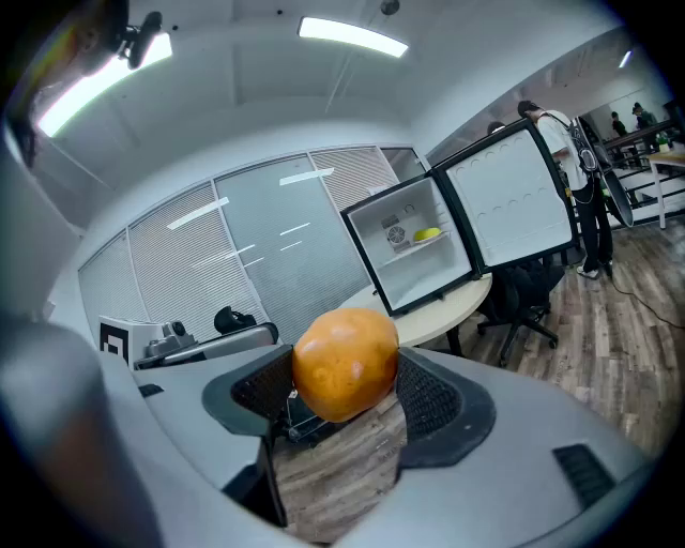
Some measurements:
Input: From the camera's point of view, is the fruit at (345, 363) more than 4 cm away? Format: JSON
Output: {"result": true}
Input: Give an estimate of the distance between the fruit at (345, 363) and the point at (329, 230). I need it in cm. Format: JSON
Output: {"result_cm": 165.6}
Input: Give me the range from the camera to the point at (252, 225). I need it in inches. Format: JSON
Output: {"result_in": 54.9}
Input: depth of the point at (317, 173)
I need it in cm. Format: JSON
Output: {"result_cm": 171.0}
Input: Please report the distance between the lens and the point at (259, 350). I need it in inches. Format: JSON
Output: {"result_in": 3.0}
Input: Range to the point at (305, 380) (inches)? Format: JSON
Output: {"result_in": 3.0}
